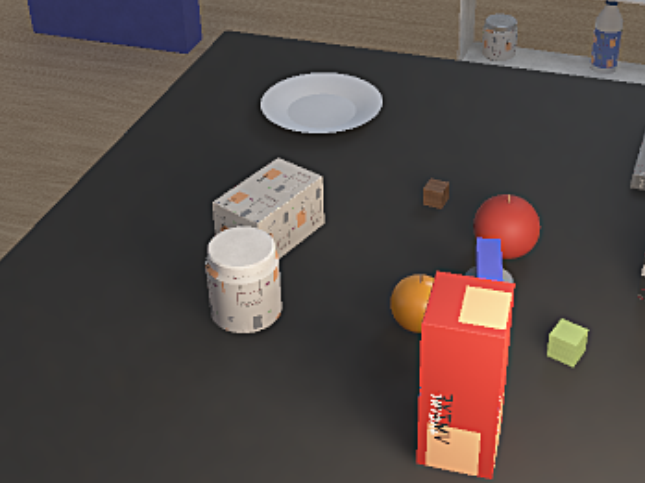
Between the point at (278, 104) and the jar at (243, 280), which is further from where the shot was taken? point at (278, 104)
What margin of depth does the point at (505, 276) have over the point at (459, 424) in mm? 157
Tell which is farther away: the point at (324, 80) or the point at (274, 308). point at (324, 80)
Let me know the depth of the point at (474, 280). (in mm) 905
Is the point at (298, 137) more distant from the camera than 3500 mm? No
